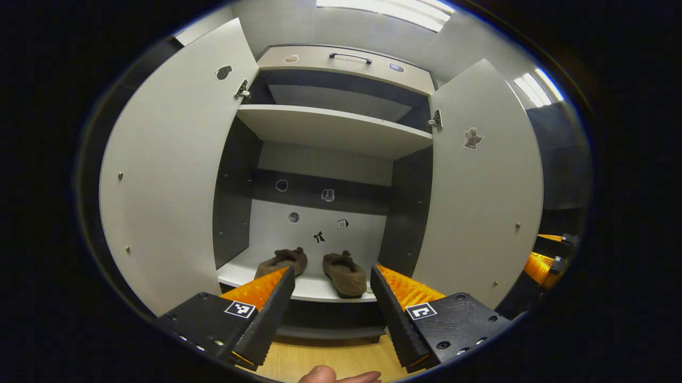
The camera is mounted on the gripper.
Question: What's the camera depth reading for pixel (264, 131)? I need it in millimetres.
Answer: Close to 423 mm.

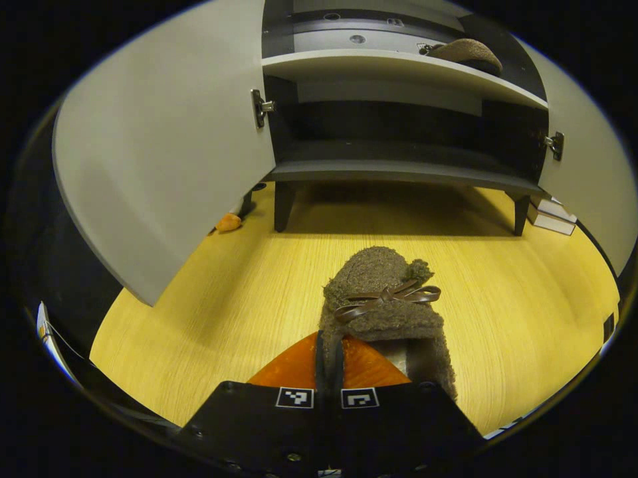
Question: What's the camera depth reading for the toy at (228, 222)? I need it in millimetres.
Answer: Close to 392 mm.

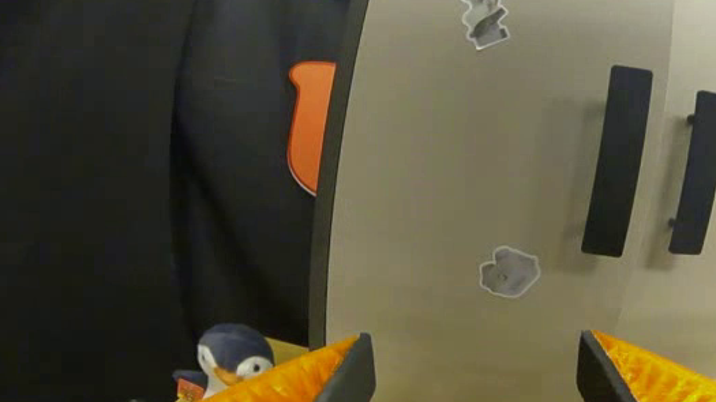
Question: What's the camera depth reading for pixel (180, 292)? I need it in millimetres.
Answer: Close to 841 mm.

